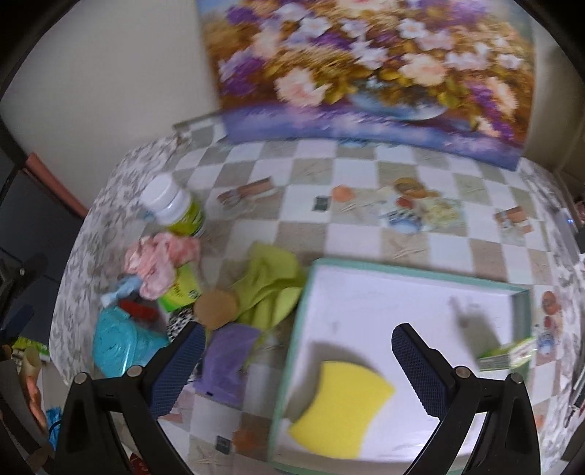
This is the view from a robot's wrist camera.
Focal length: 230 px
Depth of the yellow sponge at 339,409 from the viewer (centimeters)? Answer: 16.7 cm
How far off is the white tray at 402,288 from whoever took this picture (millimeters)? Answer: 231 mm
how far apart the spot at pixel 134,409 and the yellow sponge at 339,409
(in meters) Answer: 0.177 m
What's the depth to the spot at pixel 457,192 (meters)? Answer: 0.268 m
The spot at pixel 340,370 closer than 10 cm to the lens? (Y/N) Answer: N
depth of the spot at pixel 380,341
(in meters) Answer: 0.214 m
